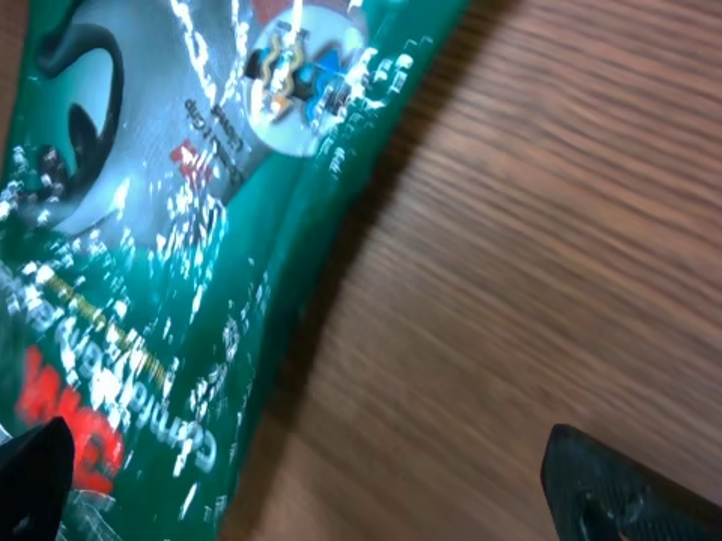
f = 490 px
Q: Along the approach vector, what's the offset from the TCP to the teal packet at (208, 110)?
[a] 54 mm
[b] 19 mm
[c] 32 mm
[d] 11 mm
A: [a]
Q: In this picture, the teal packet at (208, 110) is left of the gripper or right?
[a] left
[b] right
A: [a]
